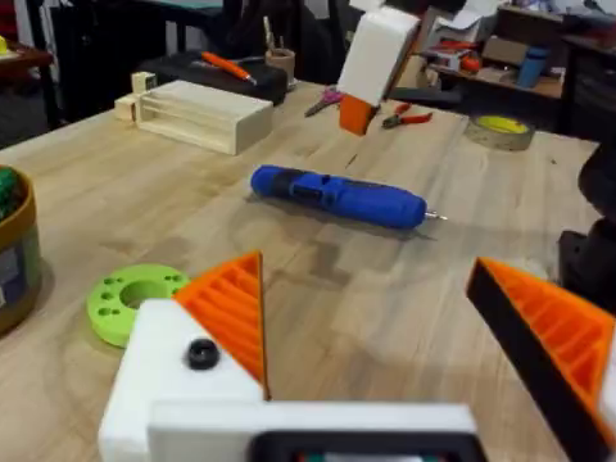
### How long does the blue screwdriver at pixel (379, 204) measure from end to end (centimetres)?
about 23.8 cm

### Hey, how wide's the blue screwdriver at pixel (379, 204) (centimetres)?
about 4.1 cm

